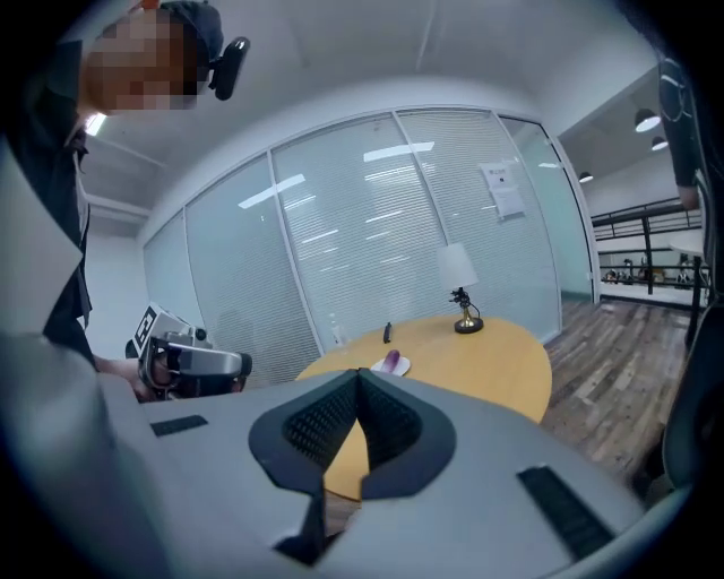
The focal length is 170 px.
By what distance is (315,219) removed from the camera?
3.874ft

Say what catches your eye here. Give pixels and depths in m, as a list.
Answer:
- small lamp (464,303): 0.693 m
- eggplant (393,361): 0.593 m

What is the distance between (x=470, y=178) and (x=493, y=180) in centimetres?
22.4

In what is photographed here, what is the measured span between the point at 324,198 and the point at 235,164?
100.6 centimetres

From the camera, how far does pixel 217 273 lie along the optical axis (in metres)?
1.23

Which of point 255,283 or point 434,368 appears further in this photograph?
point 255,283

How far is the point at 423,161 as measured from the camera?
1.10 metres

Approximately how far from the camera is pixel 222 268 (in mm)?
1231

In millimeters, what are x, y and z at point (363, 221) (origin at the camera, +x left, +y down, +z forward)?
(-10, -461, 1166)

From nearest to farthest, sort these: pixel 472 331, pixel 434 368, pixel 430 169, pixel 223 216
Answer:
pixel 434 368
pixel 472 331
pixel 430 169
pixel 223 216

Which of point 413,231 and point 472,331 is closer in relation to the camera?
point 472,331

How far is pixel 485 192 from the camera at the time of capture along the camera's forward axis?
42.78 inches

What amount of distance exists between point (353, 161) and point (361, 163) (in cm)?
6.6

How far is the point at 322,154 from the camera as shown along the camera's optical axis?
115.1 centimetres

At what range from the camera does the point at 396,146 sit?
111.9 cm

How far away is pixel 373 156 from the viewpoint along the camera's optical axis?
1134 mm

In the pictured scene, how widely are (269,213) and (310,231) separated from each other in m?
0.39

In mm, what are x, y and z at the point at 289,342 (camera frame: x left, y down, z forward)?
(569, 435, 1236)
